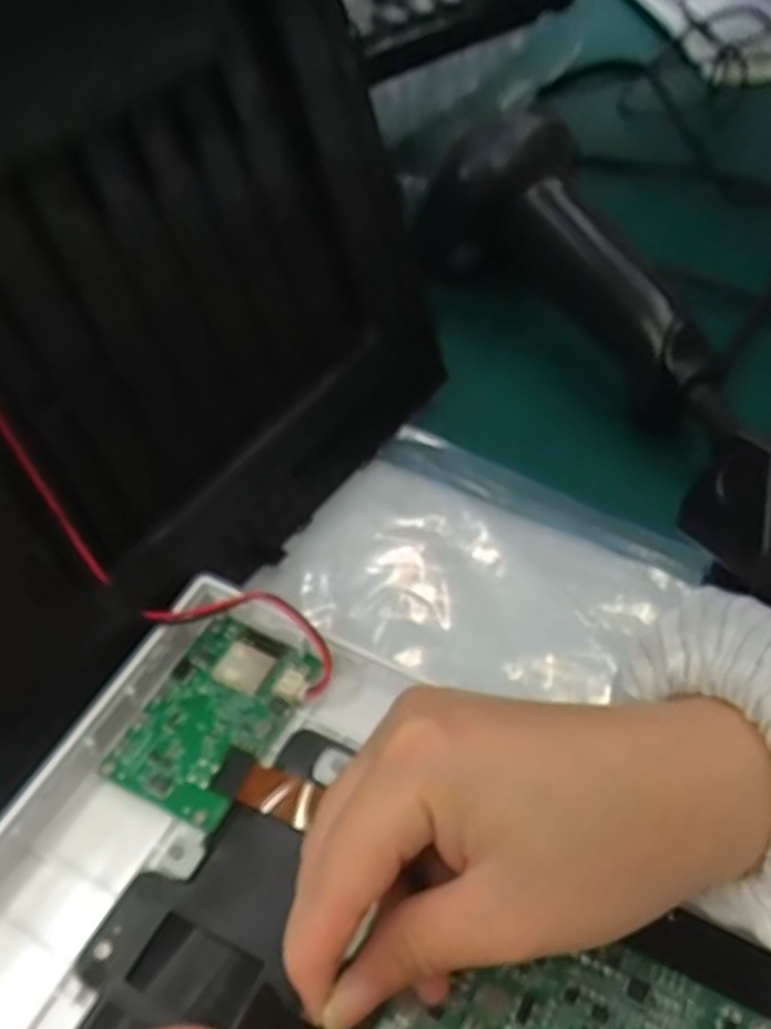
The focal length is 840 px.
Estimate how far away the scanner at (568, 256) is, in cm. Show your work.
Endpoints: (505, 116), (715, 438)
True size ~ 16.3 cm
Size in pixels = sqrt((715 - 505)**2 + (438 - 116)**2) = 384 px
Depth = focal length * true size / size in pixels = 840 * 16.3 / 384 = 35.7 cm
